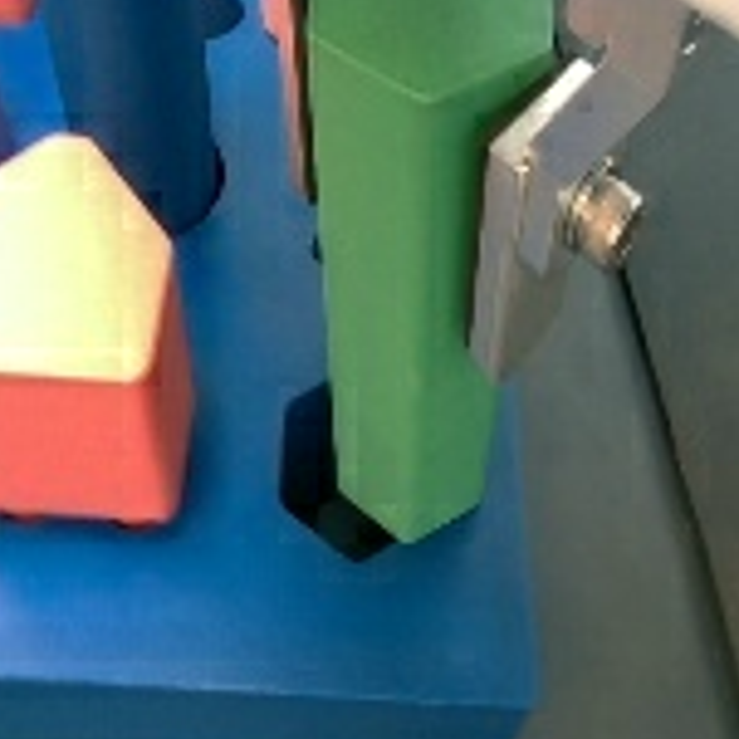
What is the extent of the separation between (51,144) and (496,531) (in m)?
0.124

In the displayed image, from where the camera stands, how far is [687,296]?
27.2cm

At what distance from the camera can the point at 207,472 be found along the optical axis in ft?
0.631

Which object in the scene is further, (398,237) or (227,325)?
(227,325)

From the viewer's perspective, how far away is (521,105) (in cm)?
11.7

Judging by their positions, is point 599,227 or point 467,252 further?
point 467,252

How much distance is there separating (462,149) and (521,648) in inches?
3.90

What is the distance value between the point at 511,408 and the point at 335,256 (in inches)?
3.40

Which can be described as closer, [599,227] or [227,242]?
[599,227]

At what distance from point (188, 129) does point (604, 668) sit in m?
0.170

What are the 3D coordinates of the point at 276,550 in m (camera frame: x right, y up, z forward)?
(-0.022, -0.033, 0.184)

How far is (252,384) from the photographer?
0.206 m

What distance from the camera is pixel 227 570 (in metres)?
0.181

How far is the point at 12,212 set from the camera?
0.519 ft

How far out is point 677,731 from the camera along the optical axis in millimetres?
222

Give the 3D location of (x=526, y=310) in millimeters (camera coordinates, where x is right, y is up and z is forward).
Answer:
(27, 8, 134)

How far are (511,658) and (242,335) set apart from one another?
9.6cm

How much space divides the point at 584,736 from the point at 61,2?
0.202m

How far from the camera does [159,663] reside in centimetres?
17.0

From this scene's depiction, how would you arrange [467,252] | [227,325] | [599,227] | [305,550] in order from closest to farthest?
[599,227] → [467,252] → [305,550] → [227,325]

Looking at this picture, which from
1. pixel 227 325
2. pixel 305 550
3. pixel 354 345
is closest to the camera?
pixel 354 345

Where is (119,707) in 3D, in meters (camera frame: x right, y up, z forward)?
(-0.058, -0.059, 0.177)

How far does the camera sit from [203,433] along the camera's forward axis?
0.197 metres
